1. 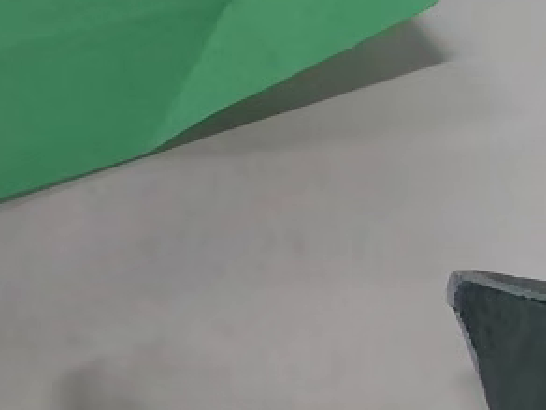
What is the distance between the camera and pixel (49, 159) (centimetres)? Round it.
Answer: About 15 cm.
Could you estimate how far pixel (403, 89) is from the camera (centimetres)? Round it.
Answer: About 17 cm.
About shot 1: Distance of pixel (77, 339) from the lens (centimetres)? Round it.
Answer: About 13 cm.
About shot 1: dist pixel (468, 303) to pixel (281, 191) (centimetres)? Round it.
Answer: About 6 cm.
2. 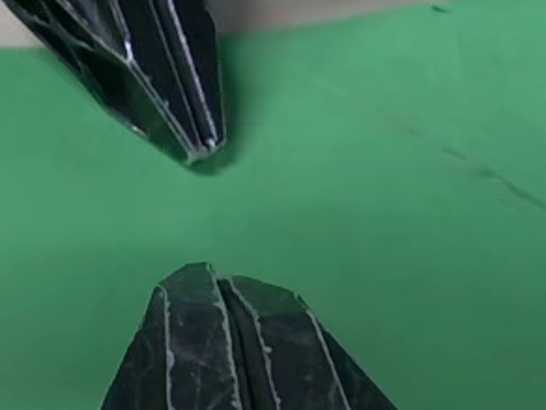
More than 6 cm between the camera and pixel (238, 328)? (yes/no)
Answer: Yes.
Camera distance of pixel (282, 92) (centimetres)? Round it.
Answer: About 13 cm.
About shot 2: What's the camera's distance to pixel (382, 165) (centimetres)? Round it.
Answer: About 13 cm.
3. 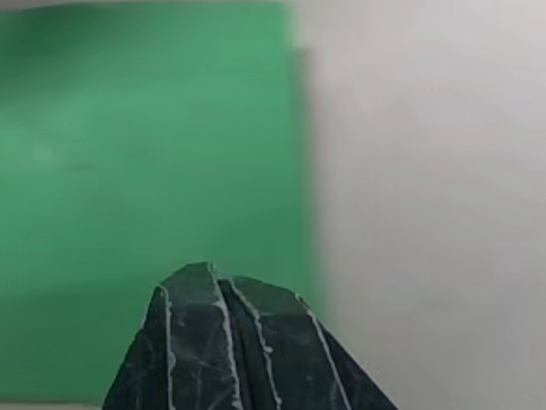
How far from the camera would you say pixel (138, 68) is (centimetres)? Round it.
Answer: About 13 cm.
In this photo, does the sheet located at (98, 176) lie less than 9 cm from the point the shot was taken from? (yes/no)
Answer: No.
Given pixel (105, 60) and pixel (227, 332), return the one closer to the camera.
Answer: Pixel (227, 332).
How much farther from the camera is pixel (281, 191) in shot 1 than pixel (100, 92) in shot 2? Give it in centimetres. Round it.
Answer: 3 cm.
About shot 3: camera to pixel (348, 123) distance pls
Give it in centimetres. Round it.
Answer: About 14 cm.
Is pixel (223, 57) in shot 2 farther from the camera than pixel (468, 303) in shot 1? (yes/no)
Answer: Yes.
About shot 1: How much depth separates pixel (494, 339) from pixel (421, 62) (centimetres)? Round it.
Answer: About 8 cm.
